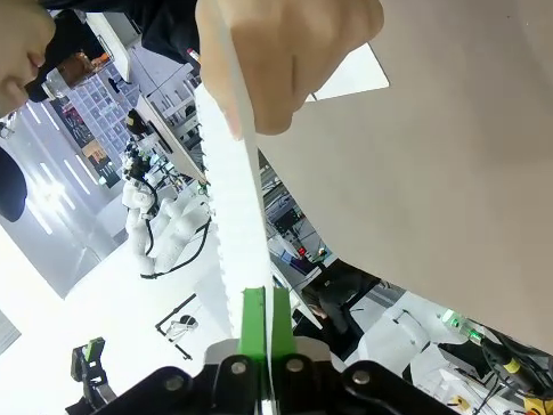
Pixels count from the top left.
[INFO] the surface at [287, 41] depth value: 15 cm.
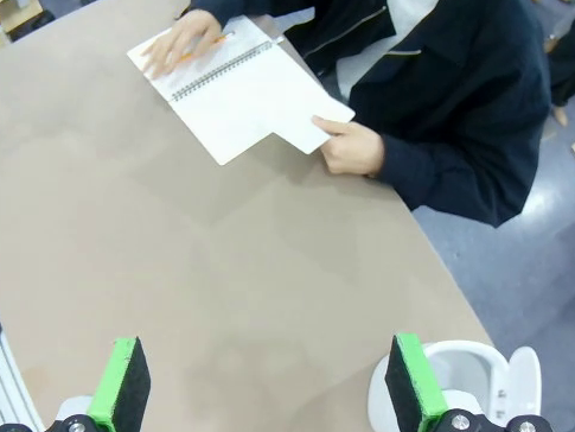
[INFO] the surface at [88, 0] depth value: 169 cm.
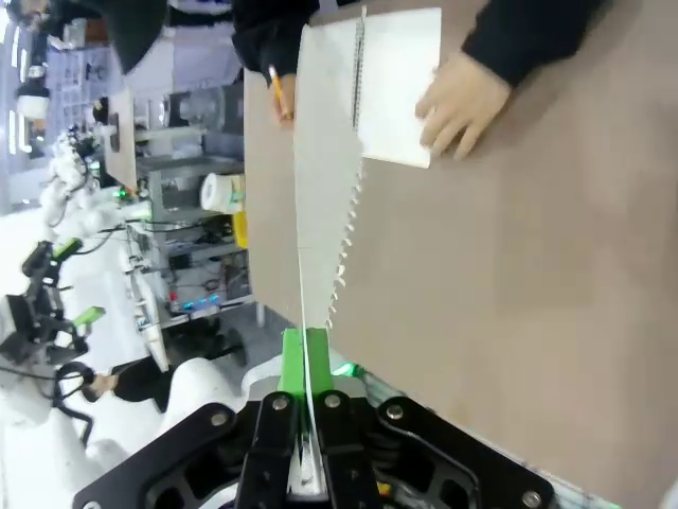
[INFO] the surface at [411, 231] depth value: 52 cm.
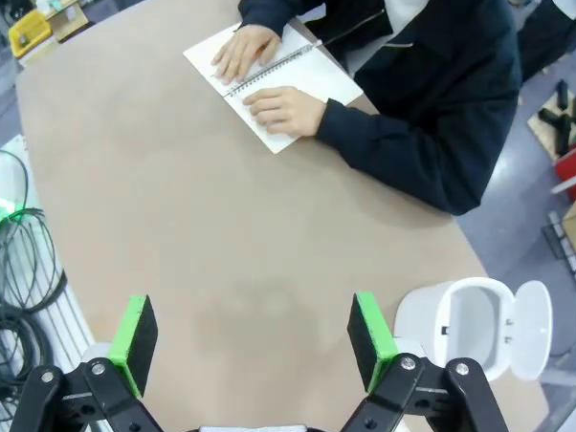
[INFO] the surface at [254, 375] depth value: 46 cm.
